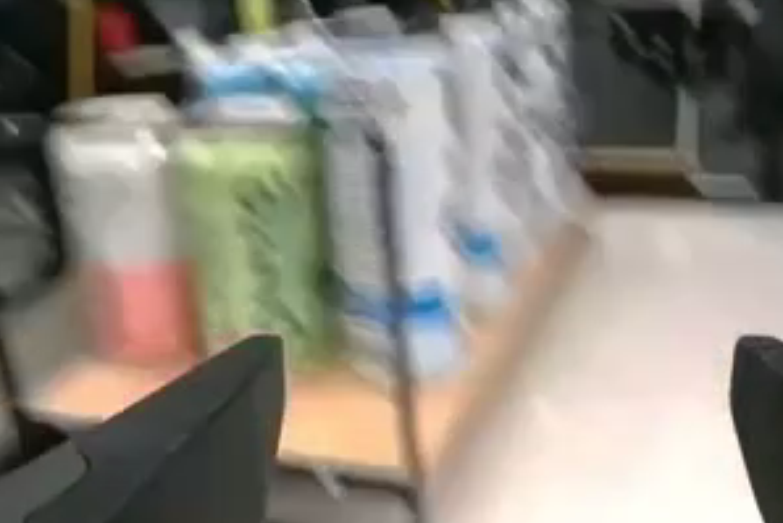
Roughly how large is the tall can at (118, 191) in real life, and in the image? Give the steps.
Real span ≈ 12.7 cm
Edges: (111, 98), (131, 360)
Span in pixels = √((131 - 111)² + (360 - 98)²) = 263 px
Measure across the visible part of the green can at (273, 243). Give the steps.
Real span ≈ 6.0 cm
Edges: (190, 252), (321, 239)
Span in pixels = √((321 - 190)² + (252 - 239)²) = 132 px
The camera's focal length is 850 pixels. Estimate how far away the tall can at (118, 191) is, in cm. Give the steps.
Distance from the camera = focal length · real span / span in pixels = 850 · 12.7 / 263 = 41.0 cm
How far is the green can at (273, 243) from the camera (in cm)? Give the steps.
Distance from the camera = focal length · real span / span in pixels = 850 · 6.0 / 132 = 38.6 cm
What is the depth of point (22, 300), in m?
2.83
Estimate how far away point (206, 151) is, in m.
0.38
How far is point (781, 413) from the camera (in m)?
0.09
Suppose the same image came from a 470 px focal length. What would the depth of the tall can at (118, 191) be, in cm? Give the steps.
Distance from the camera = focal length · real span / span in pixels = 470 · 12.7 / 263 = 22.7 cm
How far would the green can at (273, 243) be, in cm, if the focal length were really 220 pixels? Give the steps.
Distance from the camera = focal length · real span / span in pixels = 220 · 6.0 / 132 = 10.0 cm
